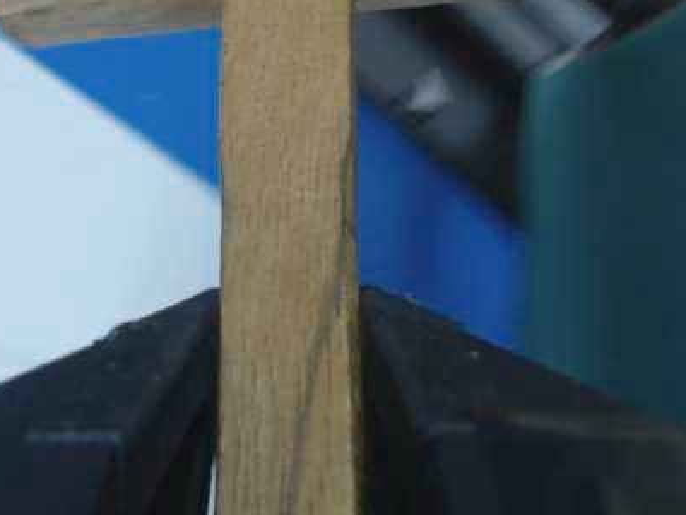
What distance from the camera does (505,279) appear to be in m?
0.579

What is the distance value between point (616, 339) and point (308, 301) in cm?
38.9

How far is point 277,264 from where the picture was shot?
0.133 metres

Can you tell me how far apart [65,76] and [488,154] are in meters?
0.279

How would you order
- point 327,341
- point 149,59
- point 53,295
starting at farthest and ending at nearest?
1. point 149,59
2. point 53,295
3. point 327,341

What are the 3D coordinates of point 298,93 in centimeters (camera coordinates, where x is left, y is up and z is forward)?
(0.6, 2.1, 14.2)

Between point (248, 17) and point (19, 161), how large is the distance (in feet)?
0.872

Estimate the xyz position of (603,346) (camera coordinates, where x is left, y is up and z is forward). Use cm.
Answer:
(-11.6, -4.0, 50.1)

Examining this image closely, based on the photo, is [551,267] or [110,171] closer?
[110,171]

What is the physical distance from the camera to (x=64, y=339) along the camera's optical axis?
0.364 metres

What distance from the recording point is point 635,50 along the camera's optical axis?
602 mm

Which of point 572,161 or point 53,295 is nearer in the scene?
point 53,295

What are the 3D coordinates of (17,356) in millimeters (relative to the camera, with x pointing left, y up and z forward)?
(103, -31, 348)

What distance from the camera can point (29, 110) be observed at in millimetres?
409

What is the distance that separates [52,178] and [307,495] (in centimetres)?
30.0

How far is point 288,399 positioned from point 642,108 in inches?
18.88

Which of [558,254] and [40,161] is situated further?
[558,254]

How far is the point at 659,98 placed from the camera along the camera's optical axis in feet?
1.848

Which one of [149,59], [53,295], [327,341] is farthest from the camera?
[149,59]

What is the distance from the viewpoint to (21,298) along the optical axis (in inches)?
14.22

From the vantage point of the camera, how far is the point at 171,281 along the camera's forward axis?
1.345ft

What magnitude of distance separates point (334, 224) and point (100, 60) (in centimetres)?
34.4

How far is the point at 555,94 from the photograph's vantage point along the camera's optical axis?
640 mm
